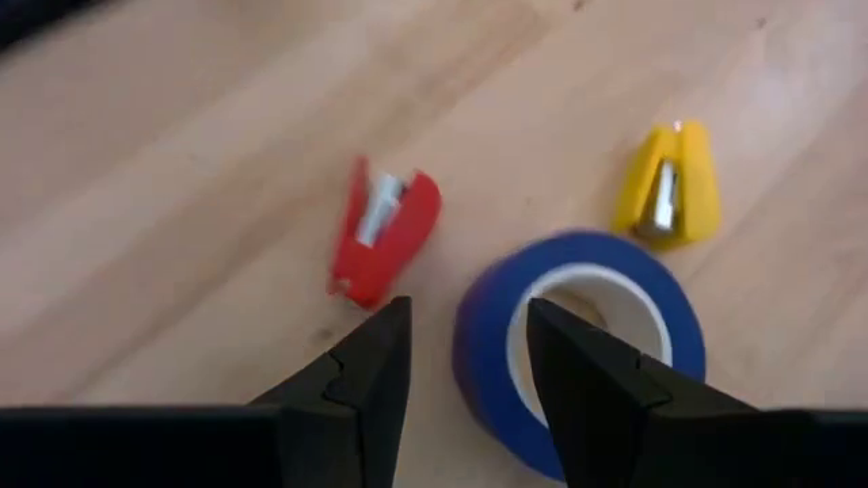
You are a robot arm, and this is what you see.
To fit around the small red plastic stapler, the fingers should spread 21mm.
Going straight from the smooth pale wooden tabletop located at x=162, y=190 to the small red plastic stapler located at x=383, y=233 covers 66mm.
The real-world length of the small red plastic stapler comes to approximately 35mm.
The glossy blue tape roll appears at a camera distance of 106mm.
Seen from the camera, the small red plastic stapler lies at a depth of 114mm.
